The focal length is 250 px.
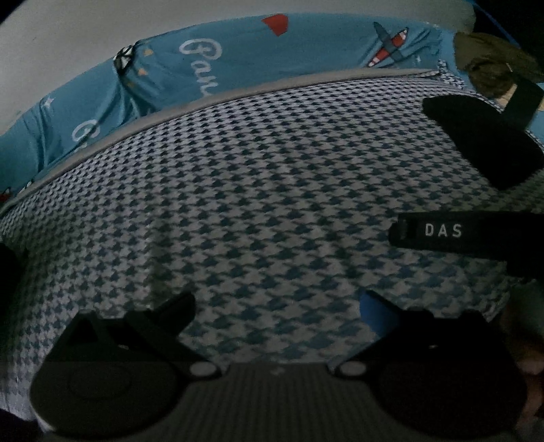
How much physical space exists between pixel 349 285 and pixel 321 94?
0.372 m

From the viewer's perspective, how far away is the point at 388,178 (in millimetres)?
282

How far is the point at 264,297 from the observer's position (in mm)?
215

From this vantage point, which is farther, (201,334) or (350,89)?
(350,89)

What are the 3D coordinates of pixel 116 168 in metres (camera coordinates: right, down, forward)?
(-0.263, -0.117, 0.346)

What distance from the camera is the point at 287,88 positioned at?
0.444 metres

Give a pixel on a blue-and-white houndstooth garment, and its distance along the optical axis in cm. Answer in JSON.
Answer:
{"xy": [258, 190], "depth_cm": 29.2}

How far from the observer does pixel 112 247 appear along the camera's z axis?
26.1cm

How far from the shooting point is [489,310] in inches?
7.08

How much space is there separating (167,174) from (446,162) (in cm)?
38.8

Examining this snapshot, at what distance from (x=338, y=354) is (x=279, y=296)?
6.9 cm

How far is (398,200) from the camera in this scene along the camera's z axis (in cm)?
26.0

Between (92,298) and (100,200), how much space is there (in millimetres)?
159

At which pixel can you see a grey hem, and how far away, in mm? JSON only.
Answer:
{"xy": [236, 93], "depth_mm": 433}

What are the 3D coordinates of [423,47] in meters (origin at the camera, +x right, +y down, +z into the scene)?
(0.393, -0.529, 0.472)

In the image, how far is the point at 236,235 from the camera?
0.256m

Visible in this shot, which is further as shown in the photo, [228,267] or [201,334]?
[228,267]

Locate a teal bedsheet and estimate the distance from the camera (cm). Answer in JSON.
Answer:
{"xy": [255, 57], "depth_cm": 41.5}

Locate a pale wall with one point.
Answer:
(101, 27)

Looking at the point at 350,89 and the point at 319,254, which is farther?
the point at 350,89

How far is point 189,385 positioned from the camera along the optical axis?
54 mm
